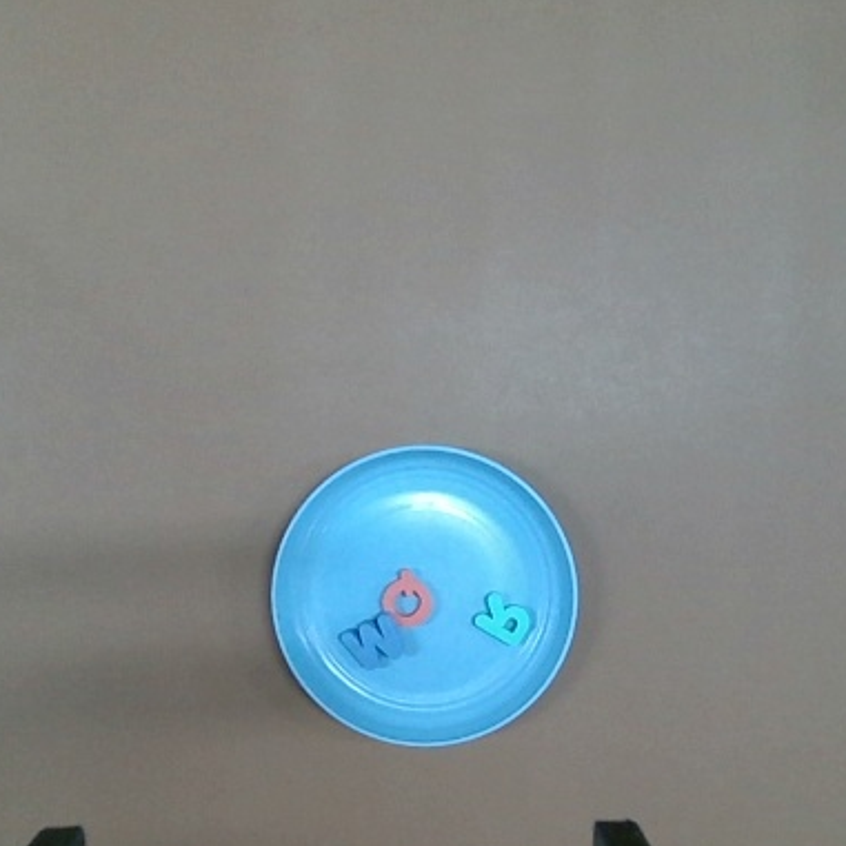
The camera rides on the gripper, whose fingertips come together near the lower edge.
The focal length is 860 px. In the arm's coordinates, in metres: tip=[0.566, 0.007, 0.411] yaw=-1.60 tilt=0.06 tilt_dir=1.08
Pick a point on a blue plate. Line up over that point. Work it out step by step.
Blue plate: at (425, 593)
Going straight down, the gripper lands at: (409, 557)
Error right in the image ≈ 0.011 m
Error up in the image ≈ -0.024 m
Image right, in the arm's axes = (cos(yaw), sin(yaw)) = (cos(-1.60), sin(-1.60)) = (-0.029, -1.000)
Image up, in the arm's axes = (-sin(yaw), cos(yaw)) = (1.000, -0.029)
Move = error right · image right + error up · image up = 0.011 · (-0.029, -1.000) + (-0.024) · (1.000, -0.029) = (-0.024, -0.010) m
Target = tip + move = (0.566, 0.007) + (-0.024, -0.010) = (0.542, -0.003) m
Length of the move = √((-0.024)² + (-0.010)²) = 0.026 m
Already lined up (within 0.02 m)? 0.026 ≥ 0.02, so no
